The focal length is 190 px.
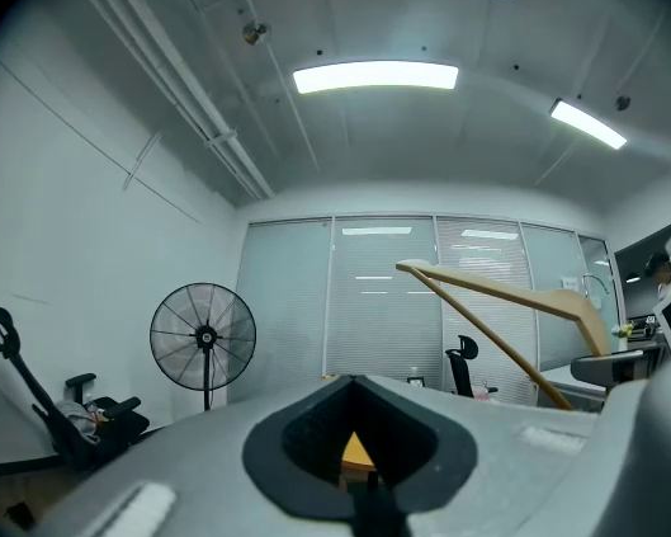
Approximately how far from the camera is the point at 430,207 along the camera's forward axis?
1.816 meters

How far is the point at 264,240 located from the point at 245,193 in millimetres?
815

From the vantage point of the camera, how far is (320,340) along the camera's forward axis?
5.390ft

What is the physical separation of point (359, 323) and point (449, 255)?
107.0 cm

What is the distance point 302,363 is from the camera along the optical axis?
1.609 meters

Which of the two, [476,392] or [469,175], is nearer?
[476,392]

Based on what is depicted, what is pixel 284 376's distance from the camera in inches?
62.97

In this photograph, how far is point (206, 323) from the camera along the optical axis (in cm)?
118.4

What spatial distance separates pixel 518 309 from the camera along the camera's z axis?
53.60 inches

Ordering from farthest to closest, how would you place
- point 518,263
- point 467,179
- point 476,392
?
point 467,179 > point 518,263 > point 476,392

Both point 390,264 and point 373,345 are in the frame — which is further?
point 390,264

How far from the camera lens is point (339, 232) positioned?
1.925m

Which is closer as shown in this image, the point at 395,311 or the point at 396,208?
the point at 395,311

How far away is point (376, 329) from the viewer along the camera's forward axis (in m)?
1.589

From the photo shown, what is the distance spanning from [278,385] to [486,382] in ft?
6.338

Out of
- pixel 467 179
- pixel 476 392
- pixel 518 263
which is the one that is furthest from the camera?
pixel 467 179

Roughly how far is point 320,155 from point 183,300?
85.44 inches

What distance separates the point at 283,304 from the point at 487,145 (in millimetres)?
3181

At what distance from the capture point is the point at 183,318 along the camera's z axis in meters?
1.086

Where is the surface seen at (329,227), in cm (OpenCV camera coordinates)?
(-6.8, -42.1, 196.3)

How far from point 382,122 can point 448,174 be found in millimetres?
987

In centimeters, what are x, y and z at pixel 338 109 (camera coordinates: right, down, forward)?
(0.2, -181.1, 185.4)

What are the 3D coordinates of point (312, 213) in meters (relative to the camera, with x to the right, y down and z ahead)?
(-0.249, -0.589, 2.033)
